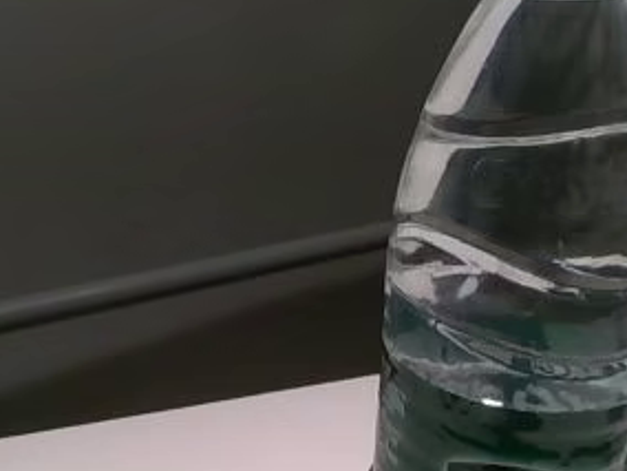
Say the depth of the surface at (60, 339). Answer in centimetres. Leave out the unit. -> 88.8
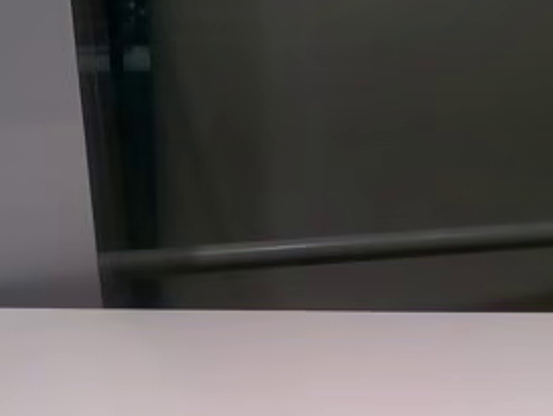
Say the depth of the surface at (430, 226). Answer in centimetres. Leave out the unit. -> 94.1
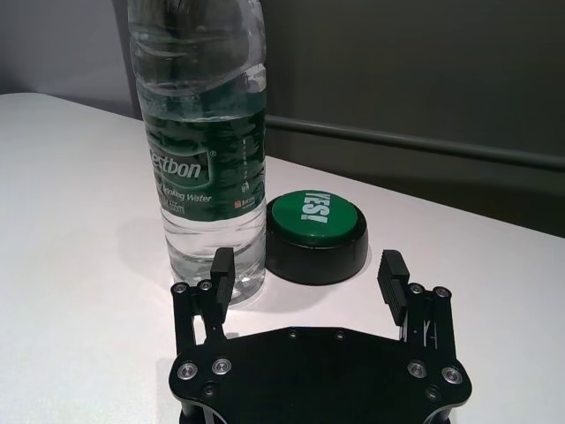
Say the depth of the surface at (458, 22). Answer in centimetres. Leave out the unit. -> 65.8
